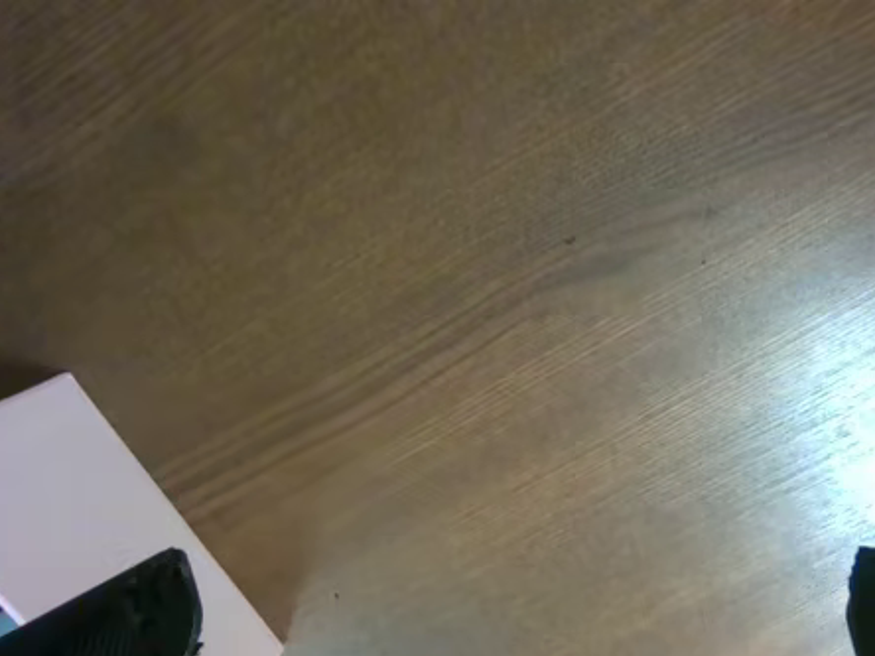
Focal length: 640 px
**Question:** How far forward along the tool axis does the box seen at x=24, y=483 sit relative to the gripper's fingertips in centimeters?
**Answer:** Around 14.0cm

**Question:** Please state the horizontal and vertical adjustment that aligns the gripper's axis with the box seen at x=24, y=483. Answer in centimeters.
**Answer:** Left by 19.8cm and down by 8.5cm

